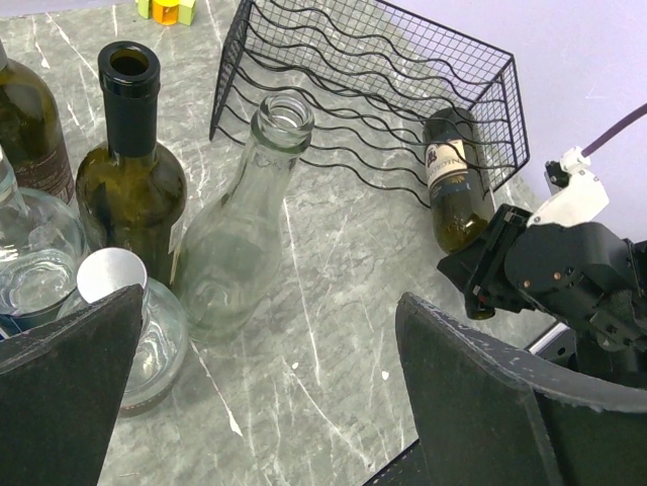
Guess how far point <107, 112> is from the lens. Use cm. 22.2
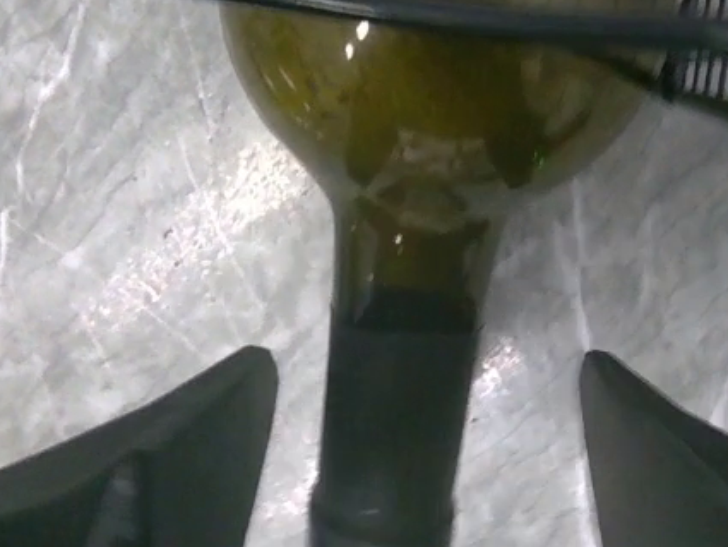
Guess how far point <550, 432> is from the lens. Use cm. 19.5
